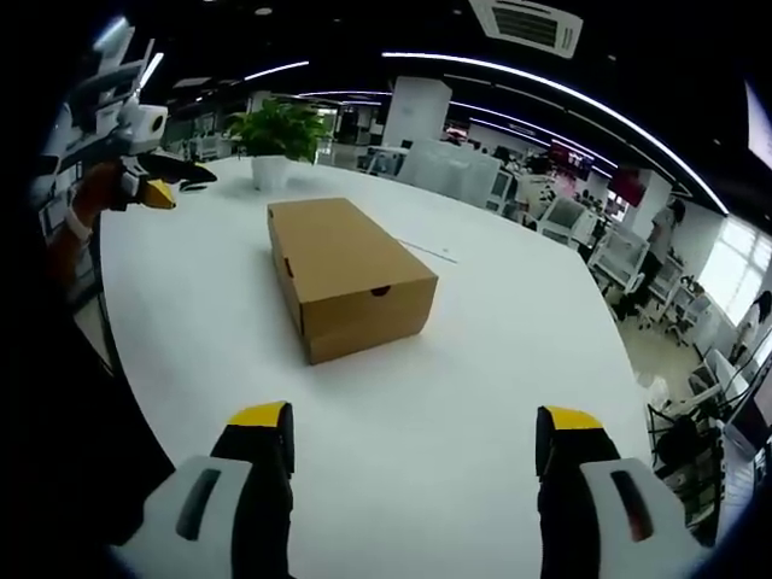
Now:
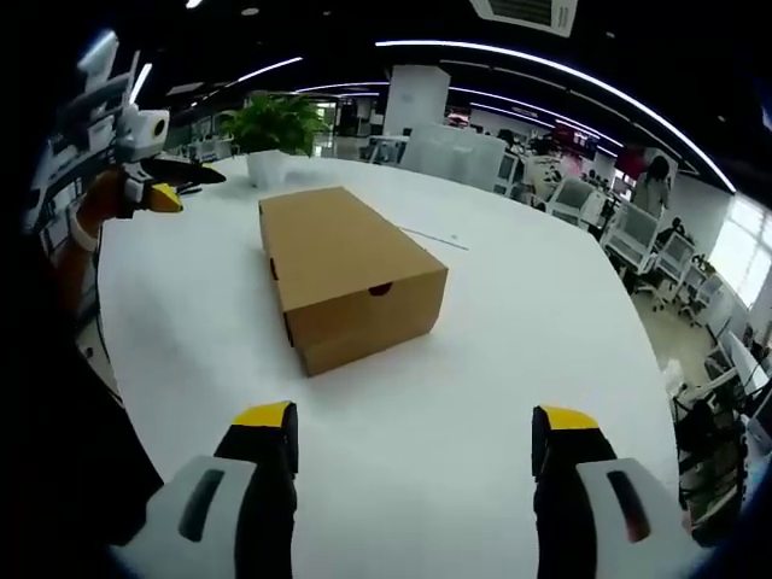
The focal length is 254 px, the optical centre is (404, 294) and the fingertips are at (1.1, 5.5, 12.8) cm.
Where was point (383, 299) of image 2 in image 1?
[382, 300]
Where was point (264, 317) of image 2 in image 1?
[269, 312]
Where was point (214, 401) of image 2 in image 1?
[222, 381]
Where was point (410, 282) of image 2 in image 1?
[405, 287]
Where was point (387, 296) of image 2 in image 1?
[385, 297]
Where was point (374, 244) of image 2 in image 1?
[375, 252]
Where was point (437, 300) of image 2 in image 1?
[427, 305]
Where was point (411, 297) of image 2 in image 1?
[405, 300]
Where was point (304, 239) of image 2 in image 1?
[313, 244]
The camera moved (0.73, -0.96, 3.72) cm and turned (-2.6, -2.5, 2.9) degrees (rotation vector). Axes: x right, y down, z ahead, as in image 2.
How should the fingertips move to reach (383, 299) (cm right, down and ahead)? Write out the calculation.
In image 1: (382, 300)
Lens distortion: too large to triangulate
Estimated depth: about 22.3 cm
Right of the camera = (x - centre x) * depth / focal length = (383 - 404) * 22.3 / 254 = -1.8 cm
Down from the camera = (y - centre y) * depth / focal length = (299 - 294) * 22.3 / 254 = 0.4 cm
Offset = (right, down, depth) - fingertips = (-1.8, 0.4, 22.3) - (1.1, 5.5, 12.8) = (-2.9, -5.1, 9.5) cm
Between the fingers? no
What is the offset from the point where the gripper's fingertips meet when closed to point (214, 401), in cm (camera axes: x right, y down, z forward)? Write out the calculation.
In image 1: (222, 381)
Lens distortion: too large to triangulate
Estimated depth: about 18.6 cm
Right of the camera: about -19.2 cm
Down from the camera: about 10.8 cm
Offset = (right, down, depth) - fingertips = (-19.2, 10.8, 18.6) - (1.1, 5.5, 12.8) = (-20.3, 5.3, 5.8) cm
Between the fingers? no
